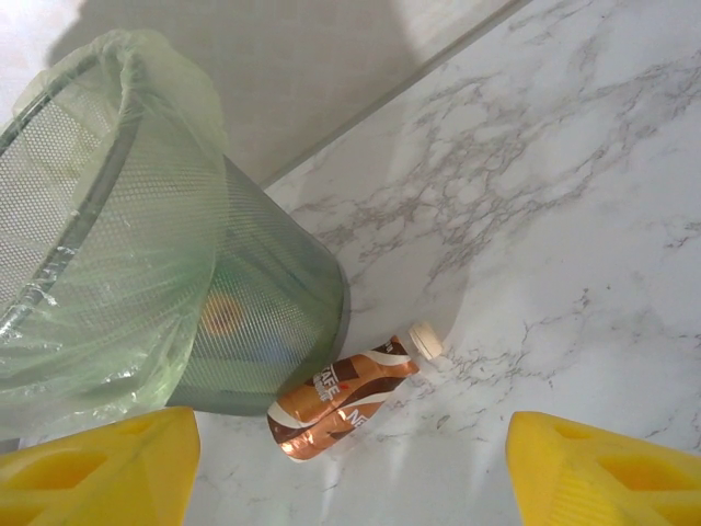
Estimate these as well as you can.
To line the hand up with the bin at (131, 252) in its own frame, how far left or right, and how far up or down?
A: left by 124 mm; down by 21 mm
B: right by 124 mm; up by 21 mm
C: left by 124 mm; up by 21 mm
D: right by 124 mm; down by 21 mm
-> A: left by 124 mm; down by 21 mm
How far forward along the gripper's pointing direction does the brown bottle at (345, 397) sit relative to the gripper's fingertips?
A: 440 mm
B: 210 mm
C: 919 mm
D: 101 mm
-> B: 210 mm
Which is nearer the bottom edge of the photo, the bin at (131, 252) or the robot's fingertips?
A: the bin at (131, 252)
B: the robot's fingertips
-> B: the robot's fingertips
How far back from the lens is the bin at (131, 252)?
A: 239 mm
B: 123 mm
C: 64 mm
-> A: 239 mm
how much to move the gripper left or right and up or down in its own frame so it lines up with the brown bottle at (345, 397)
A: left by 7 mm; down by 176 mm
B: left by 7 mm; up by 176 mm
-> A: left by 7 mm; down by 176 mm
